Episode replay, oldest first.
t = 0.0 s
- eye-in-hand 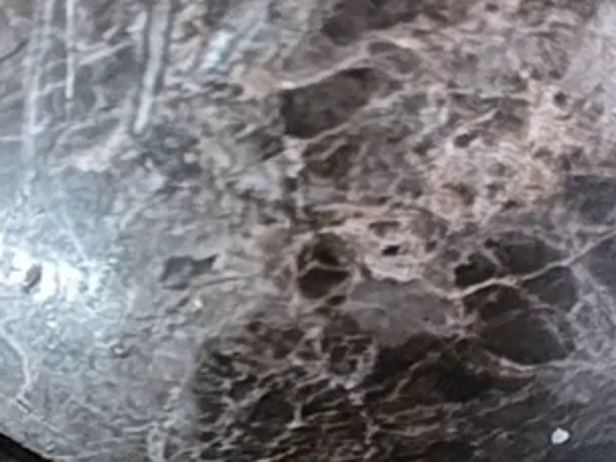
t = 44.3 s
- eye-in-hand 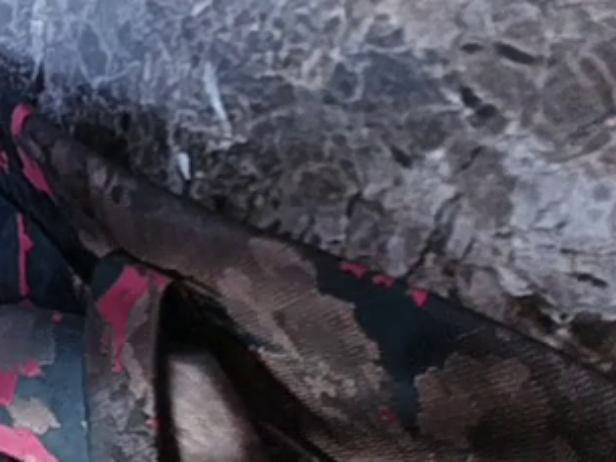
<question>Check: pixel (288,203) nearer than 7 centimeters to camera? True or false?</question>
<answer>false</answer>
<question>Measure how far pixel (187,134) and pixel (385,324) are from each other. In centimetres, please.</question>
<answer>Roughly 4.6 centimeters.</answer>
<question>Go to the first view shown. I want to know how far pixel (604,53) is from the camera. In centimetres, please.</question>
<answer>7.5 centimeters.</answer>
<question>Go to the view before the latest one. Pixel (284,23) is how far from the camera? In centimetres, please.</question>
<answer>Somewhere near 7.4 centimeters.</answer>
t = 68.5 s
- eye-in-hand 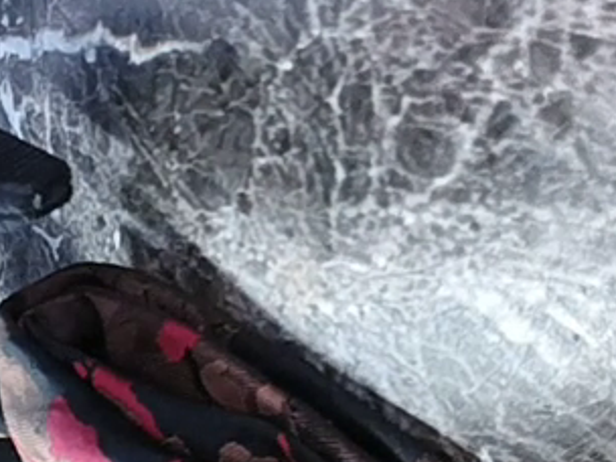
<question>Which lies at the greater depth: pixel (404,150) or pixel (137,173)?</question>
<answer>Pixel (137,173) is farther.</answer>
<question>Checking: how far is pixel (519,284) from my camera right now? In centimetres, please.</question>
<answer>About 6.7 centimeters.</answer>
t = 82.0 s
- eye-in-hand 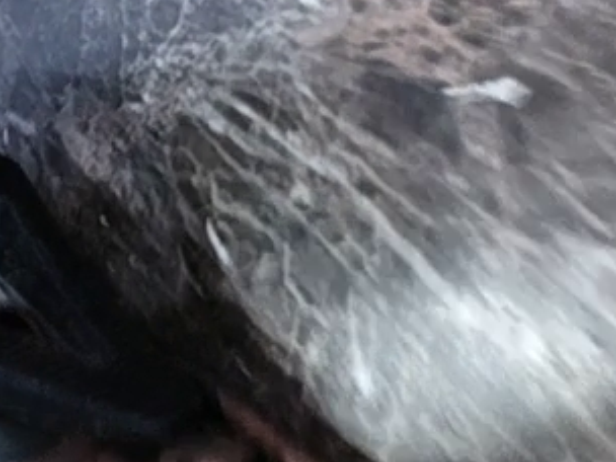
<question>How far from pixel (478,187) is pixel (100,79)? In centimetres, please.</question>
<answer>About 7.8 centimeters, straight-line.</answer>
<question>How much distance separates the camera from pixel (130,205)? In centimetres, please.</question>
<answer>Somewhere near 11.9 centimeters.</answer>
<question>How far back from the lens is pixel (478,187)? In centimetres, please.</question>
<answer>7.0 centimeters or so.</answer>
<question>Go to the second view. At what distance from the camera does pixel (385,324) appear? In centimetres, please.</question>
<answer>About 7.7 centimeters.</answer>
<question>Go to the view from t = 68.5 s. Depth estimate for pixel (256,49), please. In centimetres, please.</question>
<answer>9.0 centimeters from the camera.</answer>
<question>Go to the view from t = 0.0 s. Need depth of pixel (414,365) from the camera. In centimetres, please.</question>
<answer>Roughly 8.6 centimeters.</answer>
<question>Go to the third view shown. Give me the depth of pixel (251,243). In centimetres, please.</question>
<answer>Approximately 9.8 centimeters.</answer>
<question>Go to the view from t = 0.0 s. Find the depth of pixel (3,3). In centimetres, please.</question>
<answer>7.3 centimeters or so.</answer>
